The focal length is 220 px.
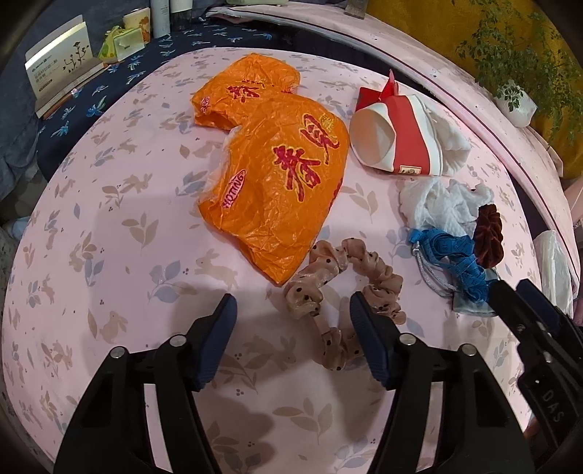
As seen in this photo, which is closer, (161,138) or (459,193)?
(459,193)

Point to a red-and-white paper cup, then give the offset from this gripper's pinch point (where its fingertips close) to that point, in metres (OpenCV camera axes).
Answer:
[397, 139], offset (0.087, -0.116, 0.028)

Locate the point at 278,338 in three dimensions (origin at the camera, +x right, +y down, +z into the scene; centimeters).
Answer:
(-0.8, 5.7, 11.6)

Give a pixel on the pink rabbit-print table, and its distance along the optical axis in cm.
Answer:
(109, 219), 13.1 cm

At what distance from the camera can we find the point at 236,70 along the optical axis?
0.195 m

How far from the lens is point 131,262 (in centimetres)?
12.0

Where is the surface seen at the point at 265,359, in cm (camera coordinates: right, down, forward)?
(-1.5, 6.7, 11.0)

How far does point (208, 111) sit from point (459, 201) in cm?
21.8

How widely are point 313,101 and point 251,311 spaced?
15.6 centimetres

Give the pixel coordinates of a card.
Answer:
(58,73)

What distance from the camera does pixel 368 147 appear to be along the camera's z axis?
0.548 ft

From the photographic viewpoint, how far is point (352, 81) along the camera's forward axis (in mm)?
252

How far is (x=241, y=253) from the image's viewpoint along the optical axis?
0.134m

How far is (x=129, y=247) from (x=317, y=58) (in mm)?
381

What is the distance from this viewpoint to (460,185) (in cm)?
14.3

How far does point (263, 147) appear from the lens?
0.127 meters

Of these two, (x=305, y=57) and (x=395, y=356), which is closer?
(x=395, y=356)

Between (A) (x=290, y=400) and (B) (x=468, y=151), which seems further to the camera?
(B) (x=468, y=151)

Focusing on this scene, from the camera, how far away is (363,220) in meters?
0.156

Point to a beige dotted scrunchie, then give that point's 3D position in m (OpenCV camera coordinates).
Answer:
[346, 277], at (0.034, 0.026, 0.137)

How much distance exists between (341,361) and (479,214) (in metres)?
0.158
